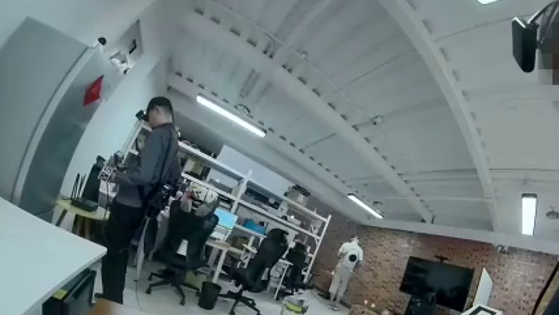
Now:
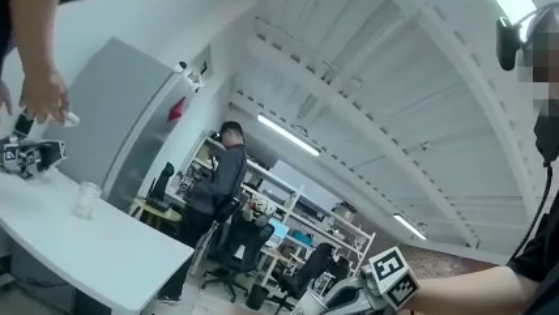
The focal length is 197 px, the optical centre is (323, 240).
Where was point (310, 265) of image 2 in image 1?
[263, 254]
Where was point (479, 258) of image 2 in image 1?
[435, 232]
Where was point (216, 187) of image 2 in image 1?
[138, 175]
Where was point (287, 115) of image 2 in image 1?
[230, 95]
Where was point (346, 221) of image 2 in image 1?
[300, 205]
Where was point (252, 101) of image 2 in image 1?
[192, 82]
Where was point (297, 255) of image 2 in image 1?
[250, 245]
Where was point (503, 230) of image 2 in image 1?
[457, 203]
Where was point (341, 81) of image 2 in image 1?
[284, 54]
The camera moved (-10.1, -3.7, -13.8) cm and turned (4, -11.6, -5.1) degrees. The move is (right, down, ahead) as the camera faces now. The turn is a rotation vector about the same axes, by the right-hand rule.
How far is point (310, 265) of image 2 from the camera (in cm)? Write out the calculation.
Same point in image 1: (263, 254)
Lens distortion: small
With the camera's turn undone = (263, 254) rotated by (-4, 11.6, 5.1) degrees = (303, 264)
Parallax in x = 303 - 310 = -7 px, too small to triangulate
Depth by eye ~ 245.2 cm
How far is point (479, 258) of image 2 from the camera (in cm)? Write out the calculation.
Same point in image 1: (435, 232)
Lens distortion: too large to triangulate
Depth by eye ~ 351.5 cm
